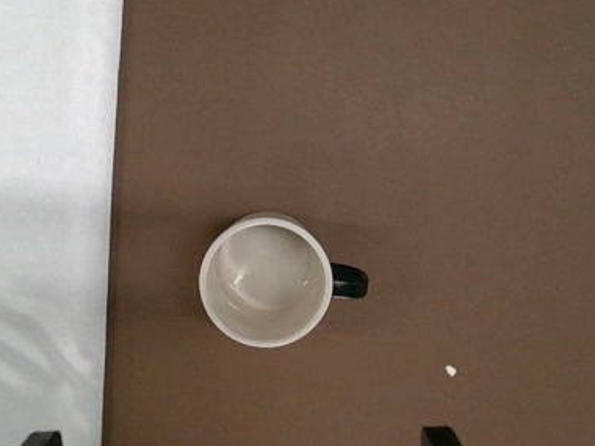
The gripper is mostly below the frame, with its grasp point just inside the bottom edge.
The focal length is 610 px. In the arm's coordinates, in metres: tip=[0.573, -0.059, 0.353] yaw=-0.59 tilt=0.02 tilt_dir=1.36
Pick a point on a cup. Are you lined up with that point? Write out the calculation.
Cup: pixel (271, 280)
Spot straight below the gripper: (270, 246)
Error right in the image ≈ 0.001 m
Error up in the image ≈ -0.029 m
Image right, in the arm's axes = (cos(yaw), sin(yaw)) = (cos(-0.59), sin(-0.59)) = (0.831, -0.556)
Image up, in the arm's axes = (-sin(yaw), cos(yaw)) = (0.556, 0.831)
Move = error right * image right + error up * image up = 0.001 * (0.831, -0.556) + (-0.029) * (0.556, 0.831) = (-0.015, -0.025) m
New position = tip + move = (0.573, -0.059) + (-0.015, -0.025) = (0.558, -0.084) m
Distance to move = sqrt((-0.015)^2 + (-0.025)^2) = 0.029 m
Lined up (within 0.02 m)? 0.029 >= 0.02, so no
